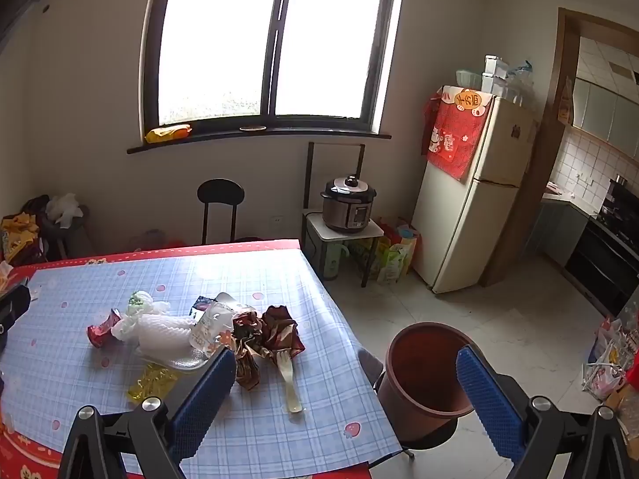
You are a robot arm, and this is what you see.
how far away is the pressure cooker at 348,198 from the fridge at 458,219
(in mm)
Just about 692 mm.
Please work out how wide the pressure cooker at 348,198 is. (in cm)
27.4 cm wide.
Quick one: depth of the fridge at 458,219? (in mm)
Its depth is about 1516 mm.
